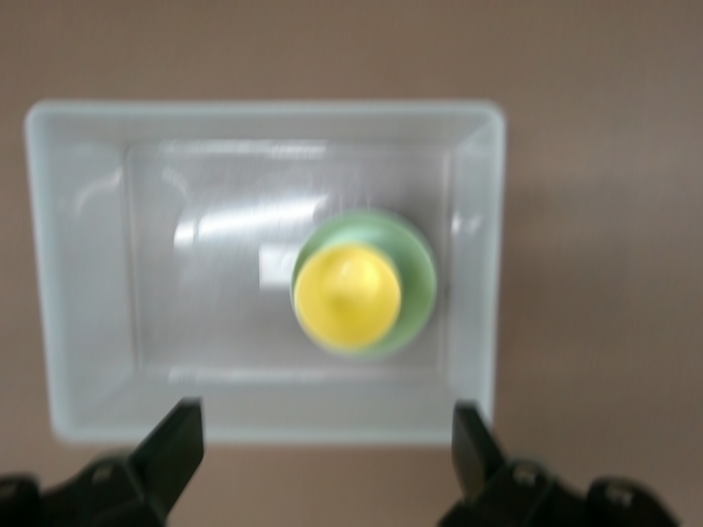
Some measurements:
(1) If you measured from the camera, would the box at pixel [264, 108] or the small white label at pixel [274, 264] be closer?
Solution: Closer: the box
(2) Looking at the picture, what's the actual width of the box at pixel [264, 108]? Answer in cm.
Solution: About 32.2 cm across.
